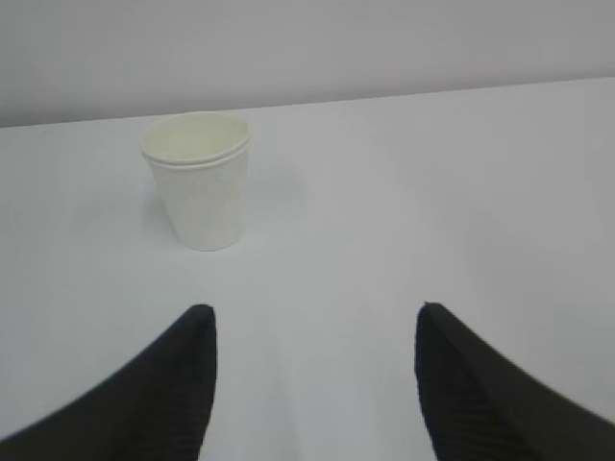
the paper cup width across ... 2.4 in
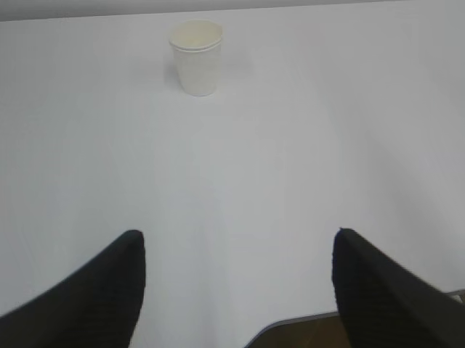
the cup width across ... 2.4 in
